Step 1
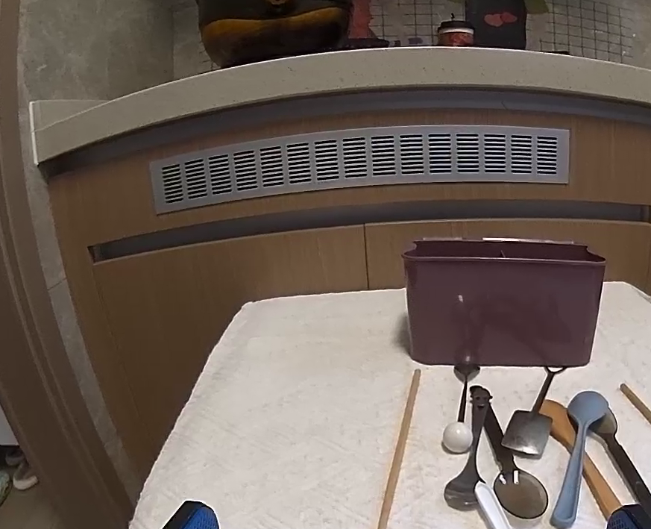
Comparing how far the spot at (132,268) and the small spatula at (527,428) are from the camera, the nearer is the small spatula at (527,428).
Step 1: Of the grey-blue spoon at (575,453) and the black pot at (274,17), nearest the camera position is the grey-blue spoon.
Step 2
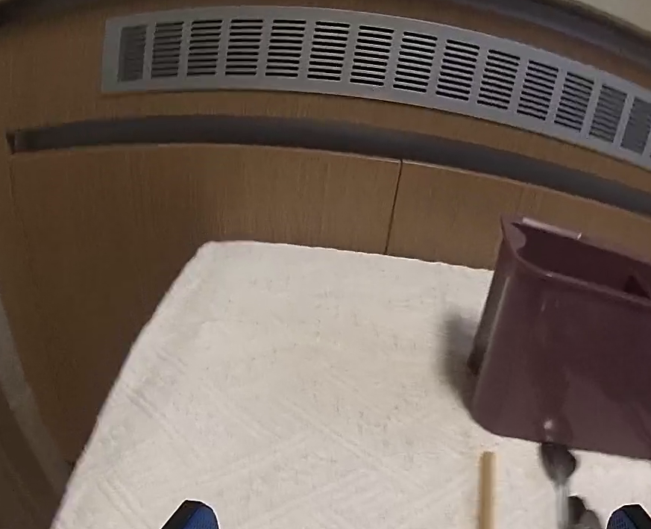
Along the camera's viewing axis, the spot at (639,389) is 199 mm out.
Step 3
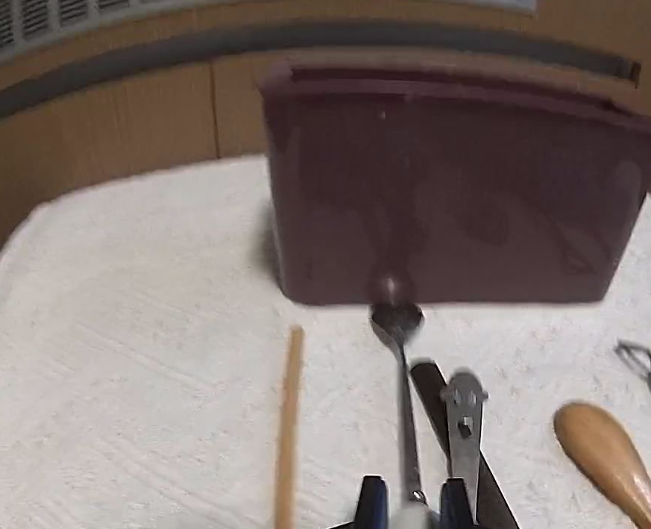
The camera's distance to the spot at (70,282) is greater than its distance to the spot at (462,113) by 88 mm.
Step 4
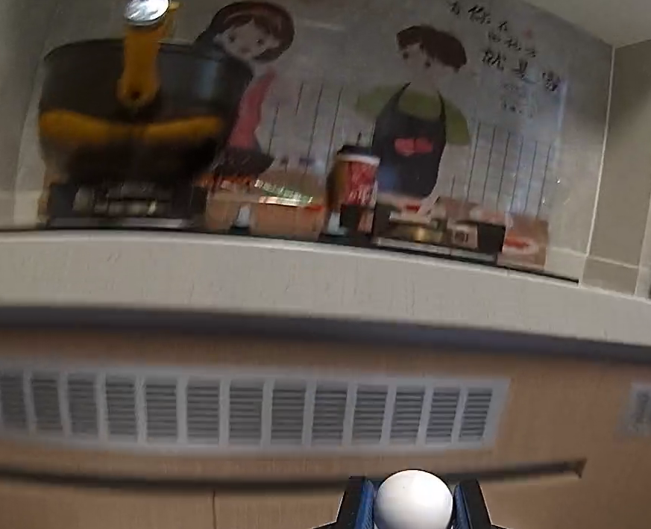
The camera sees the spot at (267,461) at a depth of 385 mm.
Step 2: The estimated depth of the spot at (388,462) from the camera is 216 mm.
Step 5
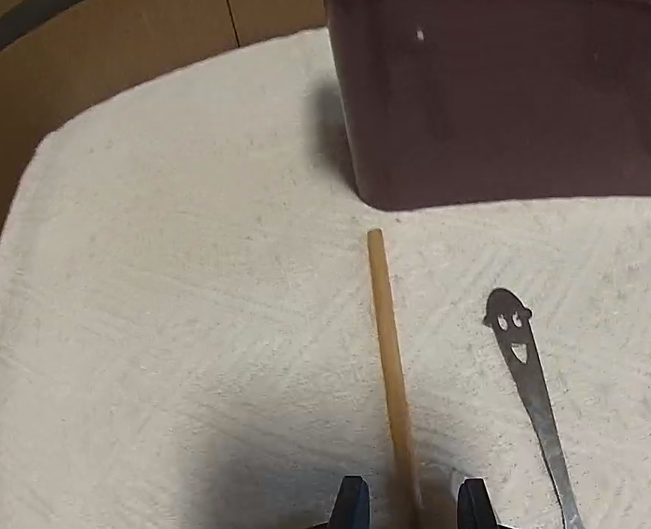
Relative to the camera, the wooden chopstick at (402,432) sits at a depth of 136 mm.
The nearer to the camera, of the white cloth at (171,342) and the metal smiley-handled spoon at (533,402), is the metal smiley-handled spoon.
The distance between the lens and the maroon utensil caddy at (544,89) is 144 mm.
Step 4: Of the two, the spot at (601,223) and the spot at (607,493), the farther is the spot at (601,223).
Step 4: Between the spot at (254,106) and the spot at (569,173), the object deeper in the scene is the spot at (569,173).
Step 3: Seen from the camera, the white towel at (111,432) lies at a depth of 163 mm.
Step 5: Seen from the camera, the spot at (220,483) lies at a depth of 136 mm.
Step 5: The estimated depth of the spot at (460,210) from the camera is 190 mm.
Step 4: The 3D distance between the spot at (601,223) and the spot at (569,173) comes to 160 mm.
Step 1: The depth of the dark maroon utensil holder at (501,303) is 383 mm.
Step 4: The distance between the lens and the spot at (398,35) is 923 mm.
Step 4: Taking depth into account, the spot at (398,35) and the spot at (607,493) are 961 mm apart.
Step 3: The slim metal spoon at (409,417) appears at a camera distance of 163 mm.
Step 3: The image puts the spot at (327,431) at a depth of 160 mm.
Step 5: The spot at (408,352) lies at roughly 153 mm from the camera.
